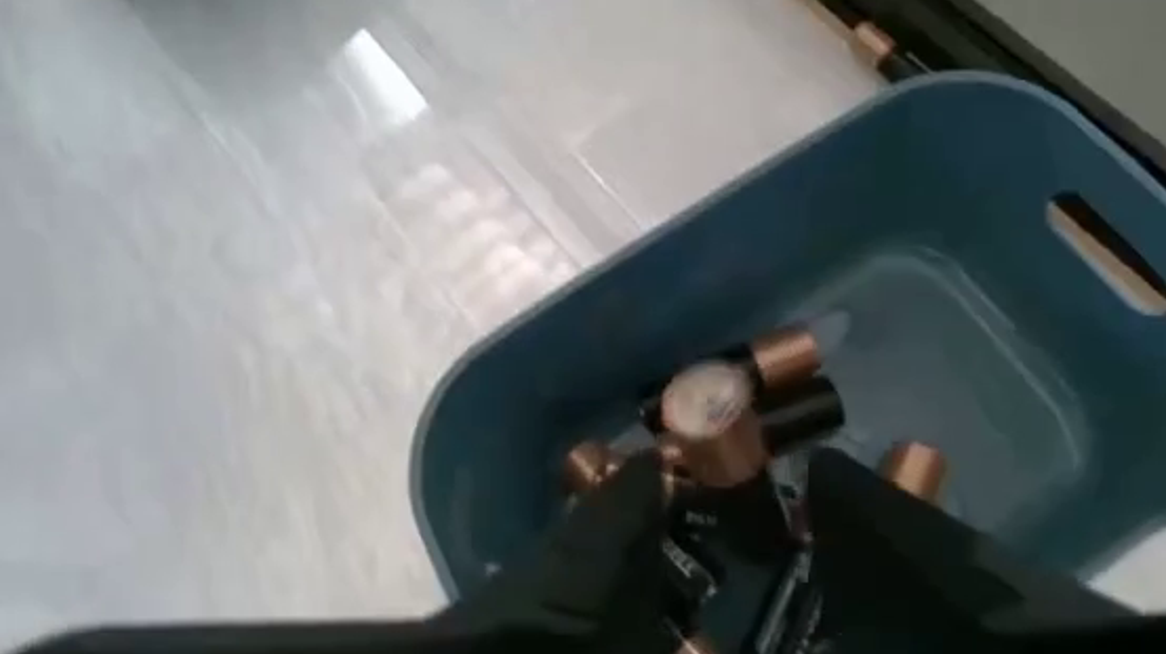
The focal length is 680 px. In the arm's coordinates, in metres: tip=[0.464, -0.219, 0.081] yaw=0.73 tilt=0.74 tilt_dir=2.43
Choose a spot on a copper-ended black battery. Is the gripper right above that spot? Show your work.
Copper-ended black battery: pixel (716, 417)
Going straight down, the gripper lands at: (742, 536)
Offset right in the image ≈ -0.004 m
Offset up in the image ≈ 0.024 m
Image right, in the arm's axes = (cos(yaw), sin(yaw)) = (cos(0.73), sin(0.73)) = (0.745, 0.667)
Image up, in the arm's axes = (-sin(yaw), cos(yaw)) = (-0.667, 0.745)
Move = offset right × image right + offset up × image up = -0.004 × (0.745, 0.667) + 0.024 × (-0.667, 0.745) = (-0.019, 0.015) m
New position = tip + move = (0.464, -0.219) + (-0.019, 0.015) = (0.445, -0.204) m
Distance to move = √((-0.019)² + 0.015²) = 0.024 m
Lined up (within 0.02 m)? 0.024 ≥ 0.02, so no
